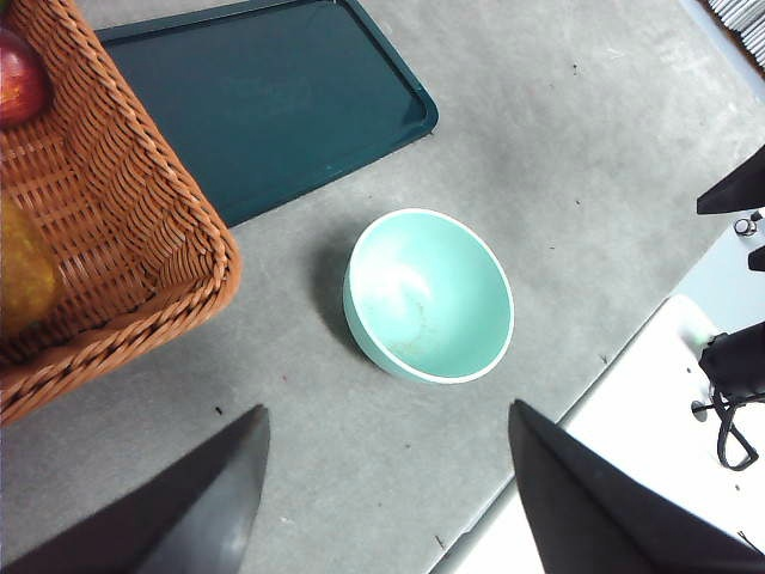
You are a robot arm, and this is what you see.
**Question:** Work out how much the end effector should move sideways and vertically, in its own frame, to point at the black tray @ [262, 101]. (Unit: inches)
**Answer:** Go 3.9 in to the left and 2.3 in up.

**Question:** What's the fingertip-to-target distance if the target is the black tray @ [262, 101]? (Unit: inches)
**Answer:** It's 13.7 in.

